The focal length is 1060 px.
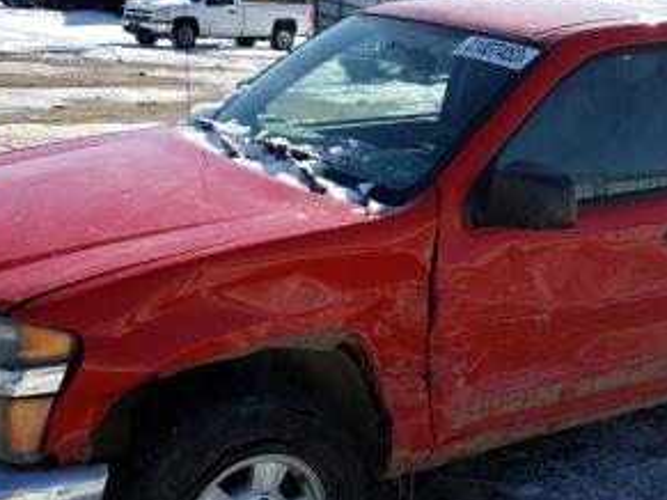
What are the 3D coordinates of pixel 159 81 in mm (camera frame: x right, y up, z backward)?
(-2969, 2896, -18867)

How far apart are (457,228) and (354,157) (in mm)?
561

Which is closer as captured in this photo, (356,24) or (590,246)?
(590,246)

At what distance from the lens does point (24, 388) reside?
2.77 meters

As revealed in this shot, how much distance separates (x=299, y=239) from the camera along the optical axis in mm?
2971

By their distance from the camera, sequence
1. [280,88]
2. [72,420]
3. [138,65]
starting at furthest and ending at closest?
[138,65]
[280,88]
[72,420]

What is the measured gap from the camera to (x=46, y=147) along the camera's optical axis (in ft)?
14.3

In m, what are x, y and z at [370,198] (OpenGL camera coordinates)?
(0.11, 0.16, -3.22)

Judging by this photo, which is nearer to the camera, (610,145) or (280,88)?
(610,145)

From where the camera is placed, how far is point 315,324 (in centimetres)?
301

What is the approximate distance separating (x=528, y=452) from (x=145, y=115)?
33.9 feet

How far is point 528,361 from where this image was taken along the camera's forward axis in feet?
11.1

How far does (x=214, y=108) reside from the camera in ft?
14.9

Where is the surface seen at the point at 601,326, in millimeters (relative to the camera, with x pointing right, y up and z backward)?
(902, -257, -3481)

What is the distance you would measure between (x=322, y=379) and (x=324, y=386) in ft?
0.09

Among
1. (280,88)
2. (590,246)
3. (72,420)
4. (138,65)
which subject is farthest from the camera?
(138,65)

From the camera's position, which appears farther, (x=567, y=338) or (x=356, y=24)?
(x=356, y=24)

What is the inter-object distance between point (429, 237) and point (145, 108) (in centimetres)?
1192

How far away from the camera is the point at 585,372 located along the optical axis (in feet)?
11.6

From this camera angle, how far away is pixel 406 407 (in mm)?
3234

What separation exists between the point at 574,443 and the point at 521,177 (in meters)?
1.75

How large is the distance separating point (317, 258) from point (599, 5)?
1750mm

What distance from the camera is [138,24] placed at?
28.3 meters
